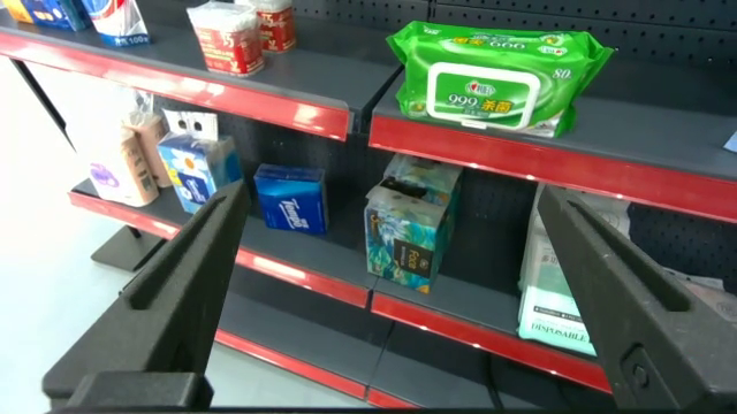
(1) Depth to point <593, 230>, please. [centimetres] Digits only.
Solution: 10.1
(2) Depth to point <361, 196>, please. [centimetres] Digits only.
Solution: 96.6
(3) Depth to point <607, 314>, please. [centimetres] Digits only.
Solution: 9.0
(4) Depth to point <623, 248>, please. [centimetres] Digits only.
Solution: 9.3
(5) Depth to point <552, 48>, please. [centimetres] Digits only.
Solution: 37.6
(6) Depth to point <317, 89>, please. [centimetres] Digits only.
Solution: 51.9
